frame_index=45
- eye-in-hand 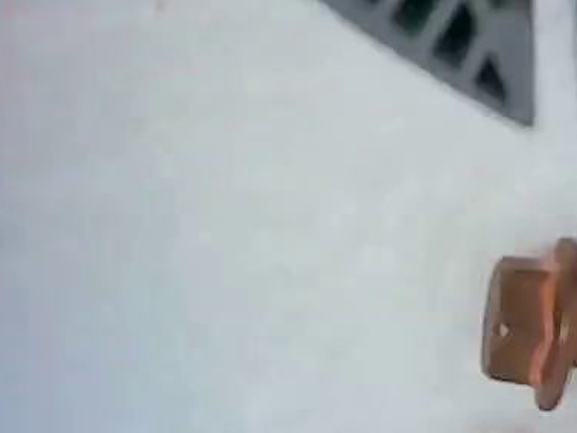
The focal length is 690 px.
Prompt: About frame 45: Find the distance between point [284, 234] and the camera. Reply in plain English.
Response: Depth: 18.9 cm.

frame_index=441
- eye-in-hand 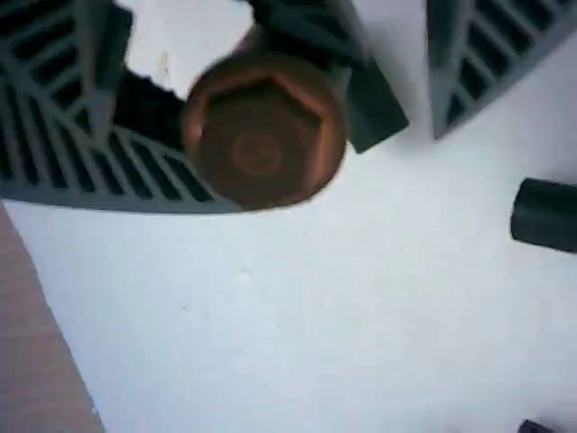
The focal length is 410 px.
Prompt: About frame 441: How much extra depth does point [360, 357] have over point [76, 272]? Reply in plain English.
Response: It's 4.9 cm farther away.

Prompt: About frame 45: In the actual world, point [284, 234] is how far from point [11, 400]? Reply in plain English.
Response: 8.0 cm or so.

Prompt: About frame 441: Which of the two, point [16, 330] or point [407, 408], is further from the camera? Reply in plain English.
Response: Point [407, 408] is further.

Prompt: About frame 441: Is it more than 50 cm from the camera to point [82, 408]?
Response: no

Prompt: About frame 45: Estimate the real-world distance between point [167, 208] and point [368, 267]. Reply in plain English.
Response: Around 5.7 cm.

